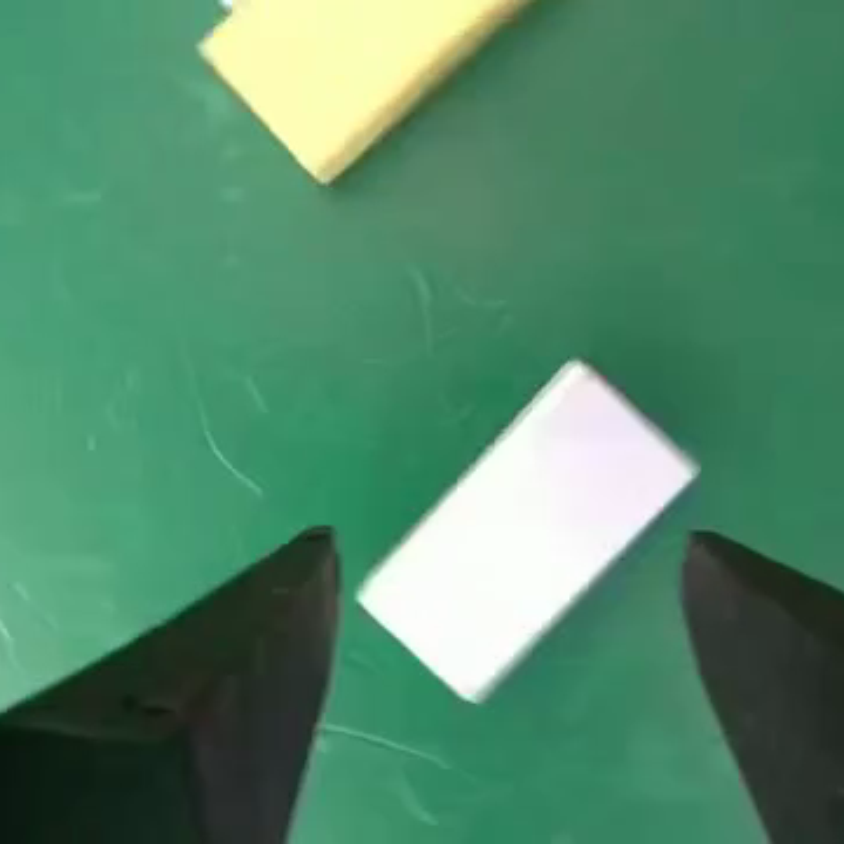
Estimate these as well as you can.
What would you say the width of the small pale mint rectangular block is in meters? Approx. 0.030m
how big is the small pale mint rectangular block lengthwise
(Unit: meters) Approx. 0.060m
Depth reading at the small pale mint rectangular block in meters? Approx. 0.136m
